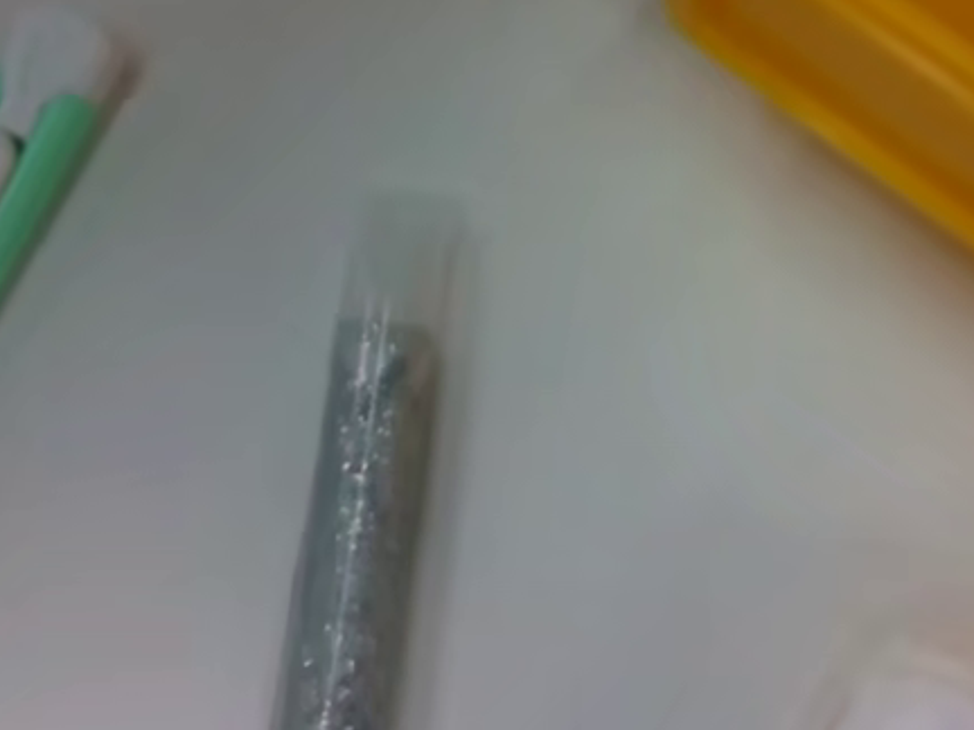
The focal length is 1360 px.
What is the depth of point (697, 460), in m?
0.202
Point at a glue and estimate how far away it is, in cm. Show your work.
Position in the image: (361, 523)
Opposite edges: (315, 466), (428, 484)
Apparent size = sqrt((428 - 315)**2 + (484 - 466)**2) = 114 px
Physical size ~ 1.7 cm
Depth = focal length * physical size / apparent size = 1360 * 1.7 / 114 = 20.3 cm
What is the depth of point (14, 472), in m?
0.202
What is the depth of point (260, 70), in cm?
21.8
